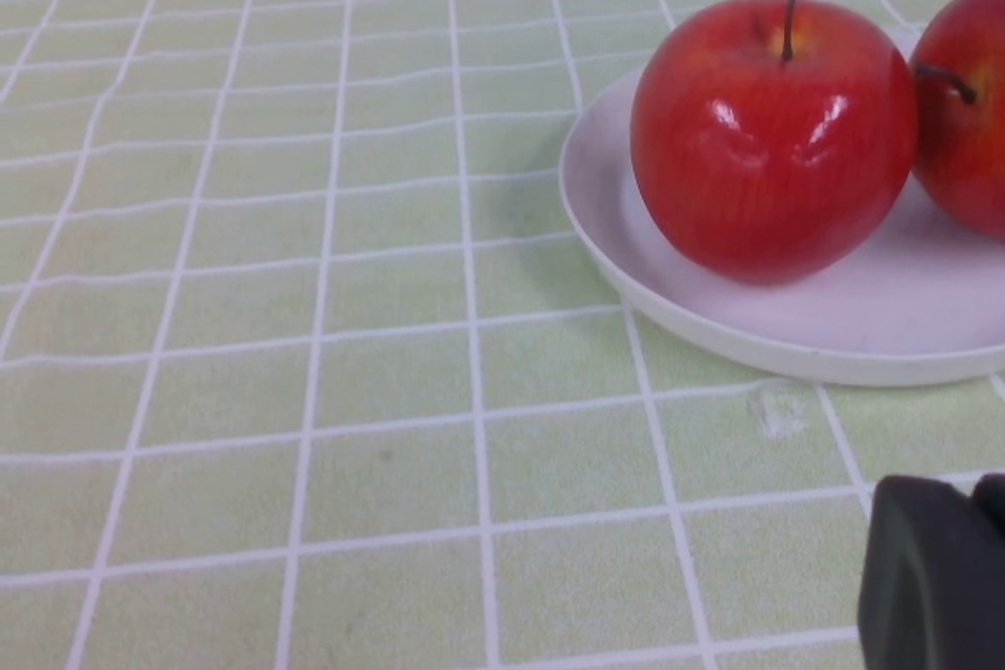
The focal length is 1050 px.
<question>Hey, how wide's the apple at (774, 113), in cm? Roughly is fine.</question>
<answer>About 8 centimetres</answer>
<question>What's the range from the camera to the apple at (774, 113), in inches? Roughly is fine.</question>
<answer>About 11 inches</answer>
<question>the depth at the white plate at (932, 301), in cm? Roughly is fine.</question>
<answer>About 31 centimetres</answer>
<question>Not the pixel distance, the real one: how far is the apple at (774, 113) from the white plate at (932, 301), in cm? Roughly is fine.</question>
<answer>About 8 centimetres</answer>
